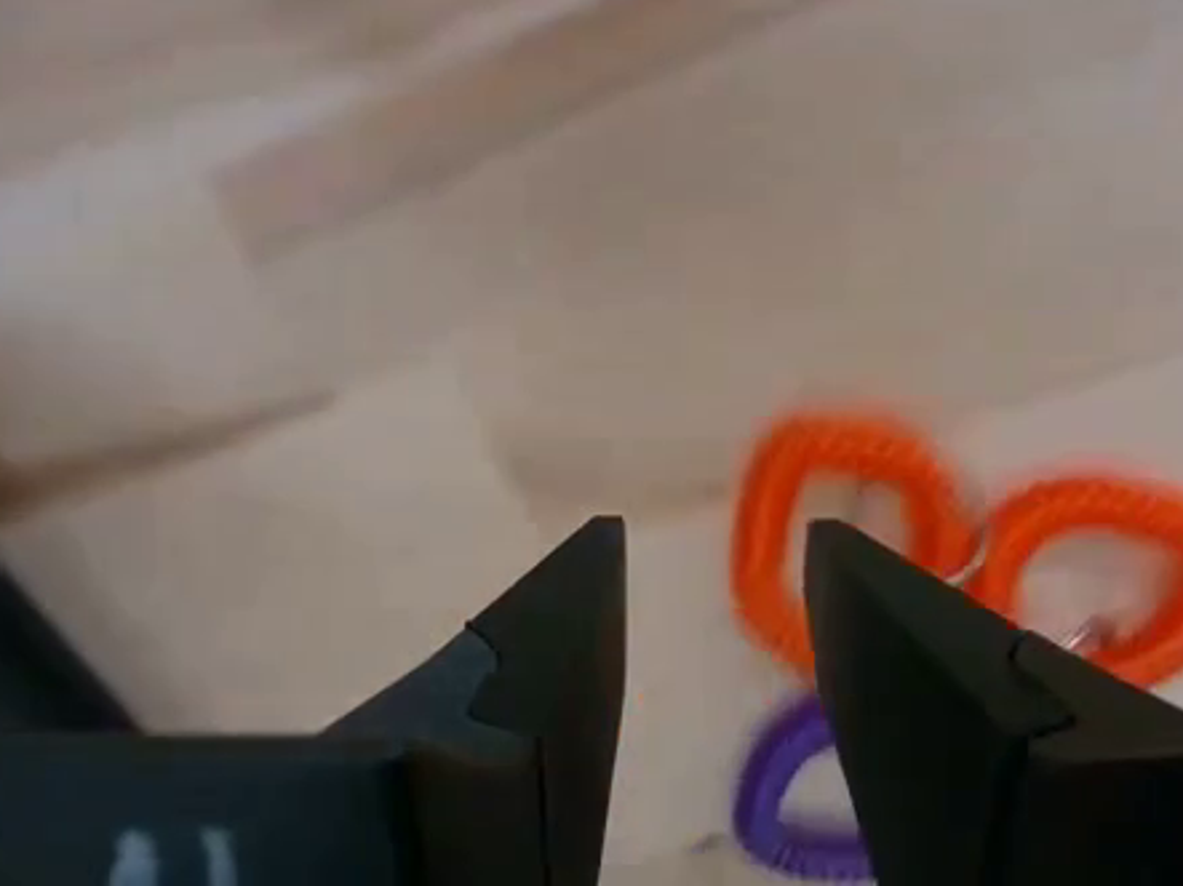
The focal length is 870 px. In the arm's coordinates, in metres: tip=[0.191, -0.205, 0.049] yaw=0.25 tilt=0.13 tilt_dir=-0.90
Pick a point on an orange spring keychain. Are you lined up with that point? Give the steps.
Orange spring keychain: at (866, 447)
Spot straight below the gripper: (689, 373)
Error right in the picture ≈ 0.035 m
Error up in the picture ≈ -0.014 m
Picture right, in the arm's axes = (cos(yaw), sin(yaw)) = (cos(0.25), sin(0.25)) = (0.969, 0.247)
Picture up, in the arm's axes = (-sin(yaw), cos(yaw)) = (-0.247, 0.969)
Move = error right × picture right + error up × picture up = 0.035 × (0.969, 0.247) + (-0.014) × (-0.247, 0.969) = (0.037, -0.005) m
Target = tip + move = (0.191, -0.205) + (0.037, -0.005) = (0.228, -0.210) m
Distance to move = √(0.037² + (-0.005)²) = 0.037 m
Lined up (within 0.02 m)? 0.037 ≥ 0.02, so no
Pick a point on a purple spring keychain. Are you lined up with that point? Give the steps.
Purple spring keychain: at (823, 844)
Spot straight below the gripper: (689, 373)
Error right in the picture ≈ 0.037 m
Error up in the picture ≈ -0.129 m
Picture right, in the arm's axes = (cos(yaw), sin(yaw)) = (cos(0.25), sin(0.25)) = (0.969, 0.247)
Picture up, in the arm's axes = (-sin(yaw), cos(yaw)) = (-0.247, 0.969)
Move = error right × picture right + error up × picture up = 0.037 × (0.969, 0.247) + (-0.129) × (-0.247, 0.969) = (0.068, -0.116) m
Target = tip + move = (0.191, -0.205) + (0.068, -0.116) = (0.259, -0.321) m
Distance to move = √(0.068² + (-0.116)²) = 0.134 m
Lined up (within 0.02 m)? 0.134 ≥ 0.02, so no
